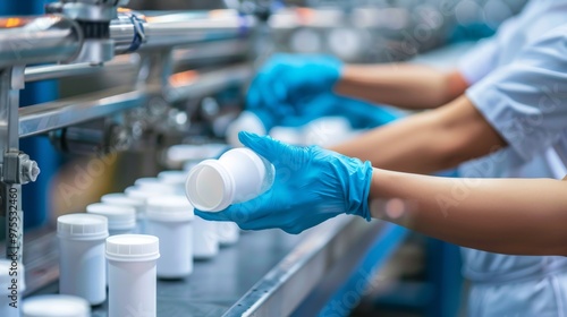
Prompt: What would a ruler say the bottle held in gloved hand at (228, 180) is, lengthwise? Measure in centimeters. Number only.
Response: 9.0

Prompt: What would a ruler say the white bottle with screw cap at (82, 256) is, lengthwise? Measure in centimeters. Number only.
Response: 9.6

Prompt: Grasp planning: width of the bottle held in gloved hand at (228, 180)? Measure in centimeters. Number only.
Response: 4.9

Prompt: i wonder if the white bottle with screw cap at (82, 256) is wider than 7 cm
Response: No

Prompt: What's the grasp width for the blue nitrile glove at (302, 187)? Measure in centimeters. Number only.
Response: 8.5

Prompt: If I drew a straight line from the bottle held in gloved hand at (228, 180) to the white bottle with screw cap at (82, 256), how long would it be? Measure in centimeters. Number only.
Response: 20.5

